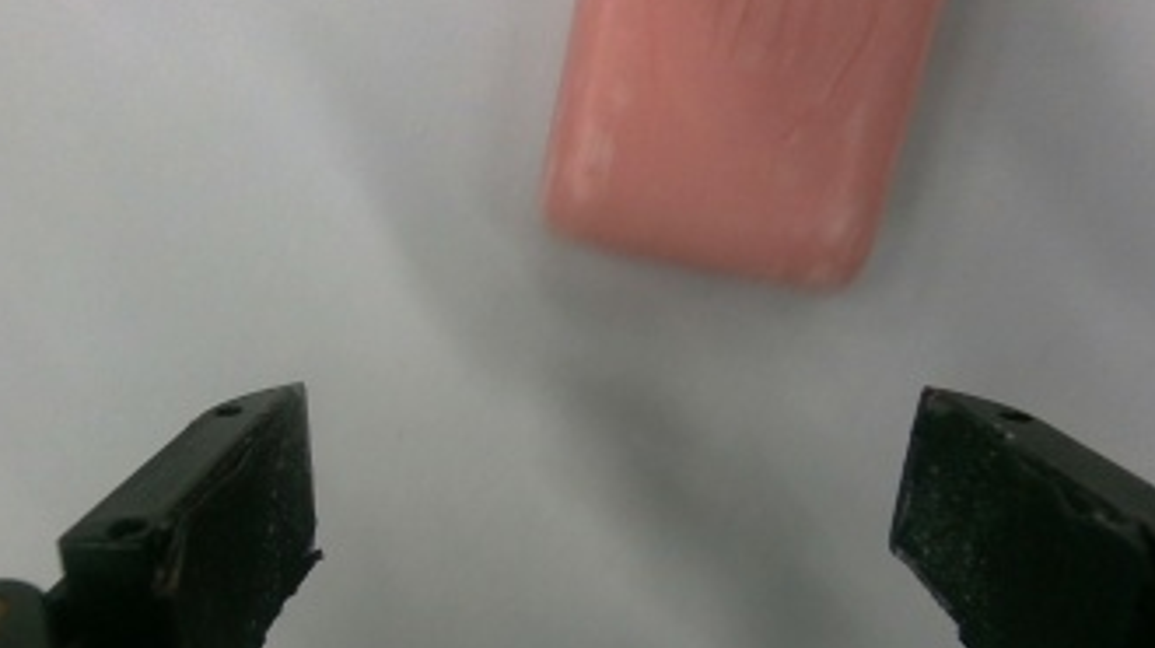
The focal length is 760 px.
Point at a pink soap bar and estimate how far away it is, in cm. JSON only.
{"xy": [743, 75], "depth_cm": 10.8}
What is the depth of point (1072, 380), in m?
0.144
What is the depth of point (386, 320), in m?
0.153
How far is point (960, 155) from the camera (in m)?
0.137
